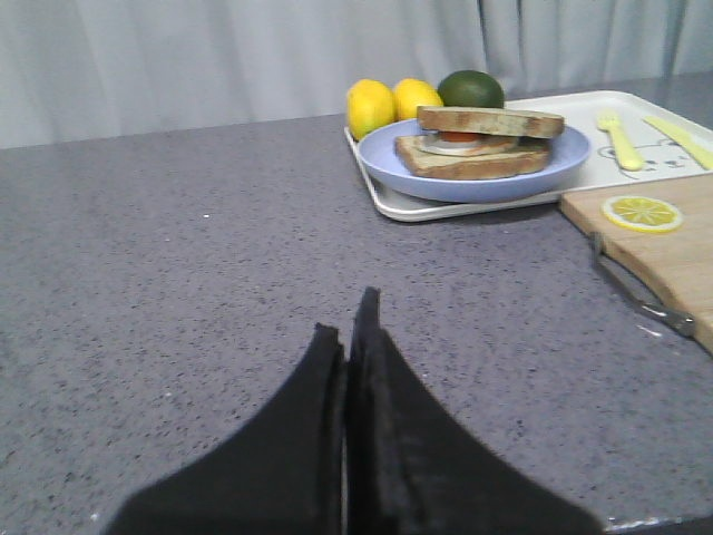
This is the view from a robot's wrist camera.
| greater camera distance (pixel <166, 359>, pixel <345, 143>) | pixel <345, 143> |
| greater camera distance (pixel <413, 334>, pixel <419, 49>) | pixel <419, 49> |
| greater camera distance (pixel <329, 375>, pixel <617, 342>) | pixel <617, 342> |
